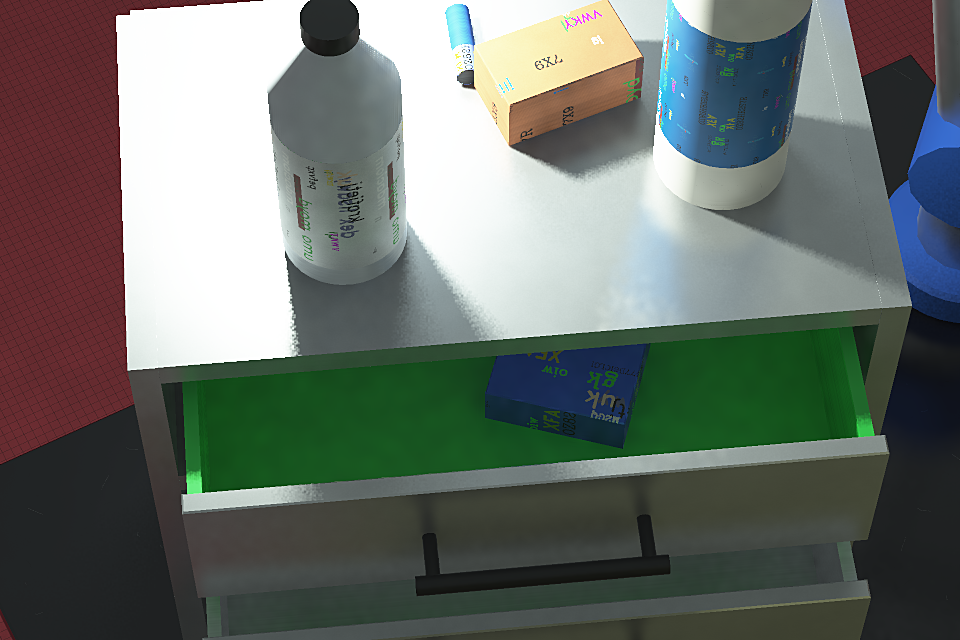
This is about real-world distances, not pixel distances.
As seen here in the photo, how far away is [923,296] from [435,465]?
61.6 centimetres

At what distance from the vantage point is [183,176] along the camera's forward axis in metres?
1.53

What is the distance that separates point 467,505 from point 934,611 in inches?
23.19

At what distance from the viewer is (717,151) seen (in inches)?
57.82

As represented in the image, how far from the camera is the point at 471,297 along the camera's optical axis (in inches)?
58.34

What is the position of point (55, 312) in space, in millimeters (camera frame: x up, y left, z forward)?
(8, 471, 2975)

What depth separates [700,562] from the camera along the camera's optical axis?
165.7 cm

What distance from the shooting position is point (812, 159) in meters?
1.53

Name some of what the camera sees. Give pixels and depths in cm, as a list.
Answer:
- bottle [338,148]: 138.0 cm

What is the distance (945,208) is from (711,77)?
1.929ft

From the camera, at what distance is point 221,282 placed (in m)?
1.49

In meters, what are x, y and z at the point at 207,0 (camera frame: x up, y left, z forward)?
(0.383, 0.327, 3.218)

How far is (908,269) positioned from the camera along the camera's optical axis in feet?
6.71

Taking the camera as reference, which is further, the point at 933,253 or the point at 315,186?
the point at 933,253

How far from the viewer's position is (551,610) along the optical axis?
1.53 meters

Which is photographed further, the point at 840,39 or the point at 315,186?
the point at 840,39

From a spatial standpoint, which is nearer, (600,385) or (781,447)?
(781,447)

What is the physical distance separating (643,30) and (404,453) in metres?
0.29
